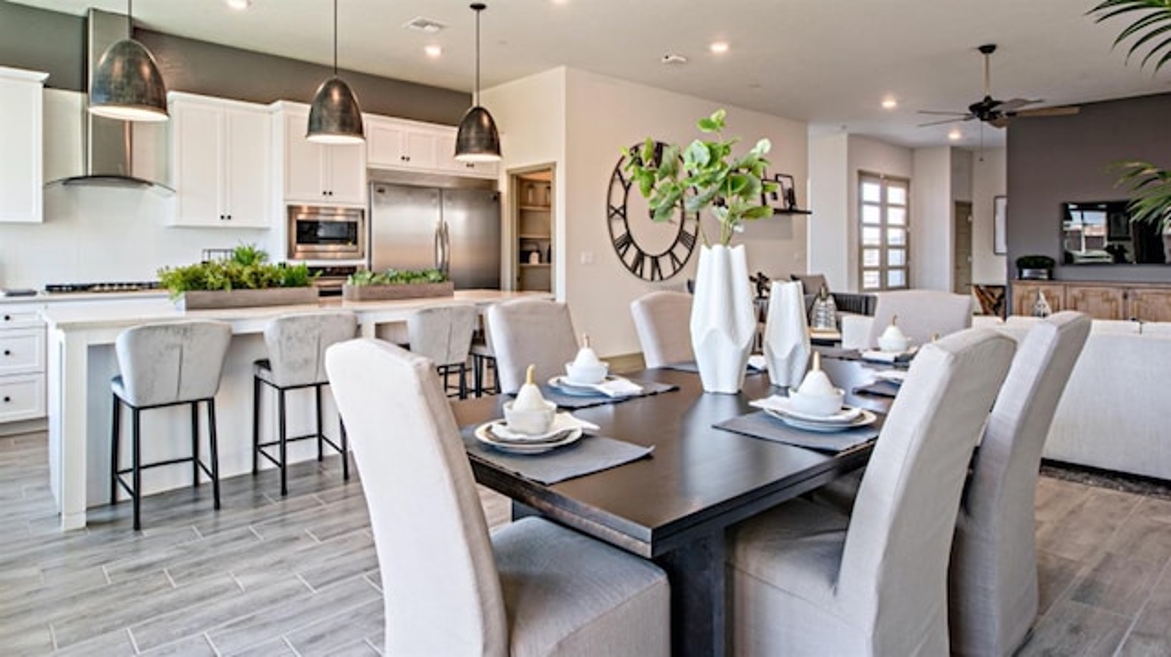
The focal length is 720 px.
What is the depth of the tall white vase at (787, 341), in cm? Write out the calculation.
Opposite edges: (780, 280), (790, 389)
Physical span ≈ 35.4 cm
Apparent span = √((790 − 780)² + (389 − 280)²) = 109 px
Distance = focal length × physical span / apparent span = 720 × 35.4 / 109 = 233.8 cm
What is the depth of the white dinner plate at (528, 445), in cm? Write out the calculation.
Opposite edges: (474, 431), (580, 439)
Physical span ≈ 24.7 cm
Apparent span = √((580 − 474)² + (439 − 431)²) = 106 px
Distance = focal length × physical span / apparent span = 720 × 24.7 / 106 = 167.8 cm
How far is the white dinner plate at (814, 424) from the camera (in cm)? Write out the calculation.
Opposite edges: (770, 417), (877, 416)
Physical span ≈ 27.1 cm
Apparent span = √((877 − 770)² + (417 − 416)²) = 107 px
Distance = focal length × physical span / apparent span = 720 × 27.1 / 107 = 182.4 cm
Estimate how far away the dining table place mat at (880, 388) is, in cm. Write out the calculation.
Opposite edges: (855, 388), (897, 392)
Physical span ≈ 13.8 cm
Apparent span = √((897 − 855)² + (392 − 388)²) = 42 px
Distance = focal length × physical span / apparent span = 720 × 13.8 / 42 = 236.6 cm
